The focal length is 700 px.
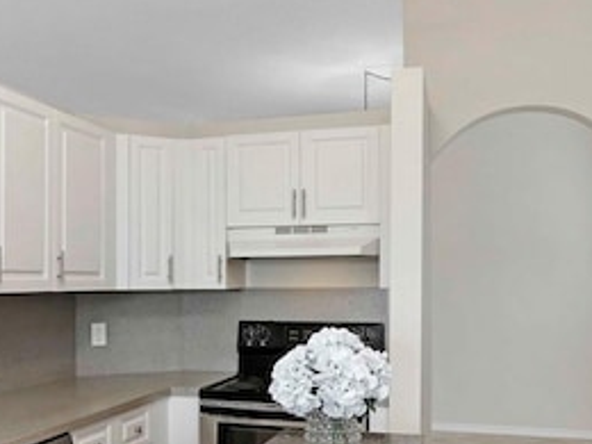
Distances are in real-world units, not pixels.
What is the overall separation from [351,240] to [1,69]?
10.3ft

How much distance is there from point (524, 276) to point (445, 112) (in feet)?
10.6

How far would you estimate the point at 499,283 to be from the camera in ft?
21.4

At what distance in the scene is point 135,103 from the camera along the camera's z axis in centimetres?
613

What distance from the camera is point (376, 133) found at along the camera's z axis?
140 inches

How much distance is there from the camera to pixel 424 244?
9.50 ft

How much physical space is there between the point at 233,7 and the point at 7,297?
201 centimetres

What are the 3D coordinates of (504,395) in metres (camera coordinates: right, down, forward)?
(1.93, 1.63, 6.46)

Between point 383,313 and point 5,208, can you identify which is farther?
point 383,313

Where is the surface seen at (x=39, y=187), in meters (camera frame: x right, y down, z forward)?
(-1.08, -0.13, 2.95)

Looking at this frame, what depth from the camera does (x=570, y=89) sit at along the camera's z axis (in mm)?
3564

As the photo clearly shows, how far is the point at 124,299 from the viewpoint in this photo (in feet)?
13.0

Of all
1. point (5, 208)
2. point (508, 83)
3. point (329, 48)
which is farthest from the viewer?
point (329, 48)

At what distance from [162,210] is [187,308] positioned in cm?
64

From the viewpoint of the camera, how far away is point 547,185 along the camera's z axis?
646 centimetres

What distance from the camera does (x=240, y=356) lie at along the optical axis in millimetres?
3835

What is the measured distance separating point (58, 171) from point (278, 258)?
4.13 ft

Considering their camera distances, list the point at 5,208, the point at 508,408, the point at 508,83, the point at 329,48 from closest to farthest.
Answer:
1. the point at 5,208
2. the point at 508,83
3. the point at 329,48
4. the point at 508,408

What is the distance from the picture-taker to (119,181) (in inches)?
141

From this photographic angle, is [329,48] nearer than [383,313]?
No

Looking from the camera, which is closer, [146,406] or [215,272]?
[146,406]

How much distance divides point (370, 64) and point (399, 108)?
95.9 inches

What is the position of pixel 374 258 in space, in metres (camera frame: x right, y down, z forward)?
(0.41, 0.20, 3.70)
